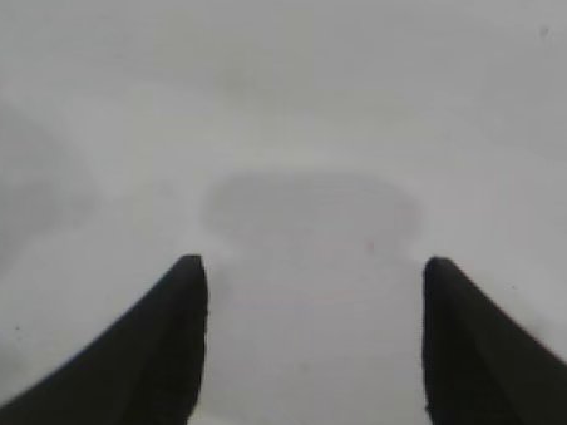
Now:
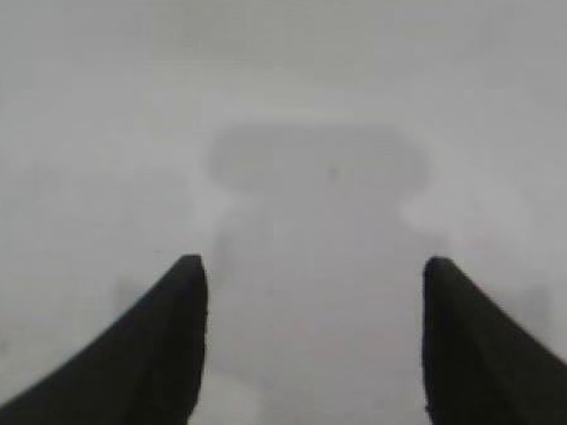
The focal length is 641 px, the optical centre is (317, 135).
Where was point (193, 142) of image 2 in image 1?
[232, 207]
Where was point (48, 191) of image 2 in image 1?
[84, 251]
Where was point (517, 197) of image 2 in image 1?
[553, 277]
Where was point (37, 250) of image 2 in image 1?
[69, 311]
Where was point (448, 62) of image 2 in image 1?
[485, 138]
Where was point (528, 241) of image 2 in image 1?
[564, 322]
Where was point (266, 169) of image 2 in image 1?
[303, 238]
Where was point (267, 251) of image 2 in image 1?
[301, 321]
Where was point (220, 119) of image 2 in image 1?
[259, 186]
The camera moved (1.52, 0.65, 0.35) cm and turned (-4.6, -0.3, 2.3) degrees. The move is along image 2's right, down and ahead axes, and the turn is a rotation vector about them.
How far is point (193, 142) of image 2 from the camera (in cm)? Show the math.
Match in image 1: (232, 207)
Lens distortion: small
Corrected for the turn = (232, 207) rotated by (4.6, 0.3, -2.3) degrees = (238, 158)
Parallax in x = 238 − 193 = 45 px
Pixels from centre = 238 − 317 = -79 px
Depth = (focal length × move right − pixels from centre × move ahead) / parallax = (641 × 1.52 − (-79) × 0.35) / 45 = (974.32 − (-27.65)) / 45 = 1001.97 / 45 = 22.3 cm
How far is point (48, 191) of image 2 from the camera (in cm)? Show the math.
Match in image 1: (84, 251)
Lens distortion: small
Corrected for the turn = (84, 251) rotated by (4.6, 0.3, -2.3) degrees = (94, 207)
Parallax in x = 94 − 48 = 46 px
Pixels from centre = 94 − 317 = -223 px
Depth = (focal length × move right − pixels from centre × move ahead) / parallax = (641 × 1.52 − (-223) × 0.35) / 46 = (974.32 − (-78.05)) / 46 = 1052.37 / 46 = 22.9 cm
